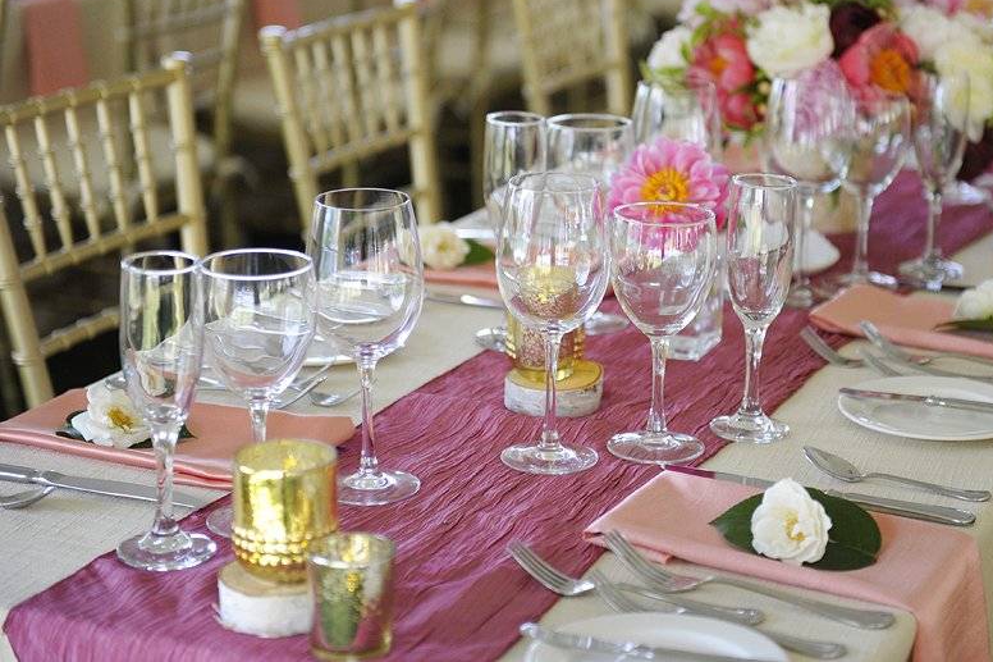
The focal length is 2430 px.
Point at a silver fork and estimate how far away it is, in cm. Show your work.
Pixel: (691, 583)
Edges: (609, 547), (891, 624)
Apparent size = √((891 - 609)² + (624 - 547)²) = 292 px
True size ≈ 18.3 cm
Depth = focal length · true size / apparent size = 2430 · 18.3 / 292 = 152.3 cm
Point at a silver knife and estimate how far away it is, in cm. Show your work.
Pixel: (854, 497)
Edges: (664, 466), (974, 520)
Apparent size = √((974 - 664)² + (520 - 466)²) = 315 px
True size ≈ 21.0 cm
Depth = focal length · true size / apparent size = 2430 · 21.0 / 315 = 162.0 cm
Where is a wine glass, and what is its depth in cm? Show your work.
Pixel: (367, 306)
Edges: (362, 188), (375, 503)
Apparent size = √((375 - 362)² + (503 - 188)²) = 315 px
True size ≈ 21.2 cm
Depth = focal length · true size / apparent size = 2430 · 21.2 / 315 = 163.5 cm
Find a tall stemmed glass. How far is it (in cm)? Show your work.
Pixel: (160, 389)
Edges: (158, 251), (168, 569)
Apparent size = √((168 - 158)² + (569 - 251)²) = 318 px
True size ≈ 19.8 cm
Depth = focal length · true size / apparent size = 2430 · 19.8 / 318 = 151.3 cm
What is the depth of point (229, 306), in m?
1.527
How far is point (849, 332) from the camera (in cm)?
201.7
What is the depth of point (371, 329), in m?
1.634
